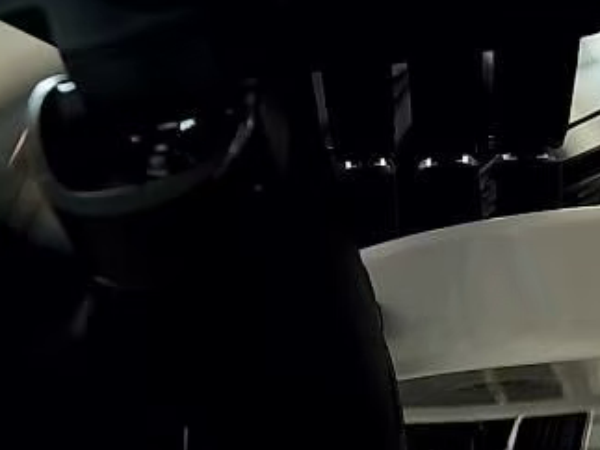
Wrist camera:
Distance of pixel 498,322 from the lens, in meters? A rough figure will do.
I'd estimate 0.11m.

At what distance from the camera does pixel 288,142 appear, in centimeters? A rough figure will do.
Roughly 6cm.

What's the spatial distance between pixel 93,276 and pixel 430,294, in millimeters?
That's roughly 65mm.

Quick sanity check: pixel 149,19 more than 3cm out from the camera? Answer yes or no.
yes

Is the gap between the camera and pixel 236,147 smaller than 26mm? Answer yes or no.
no

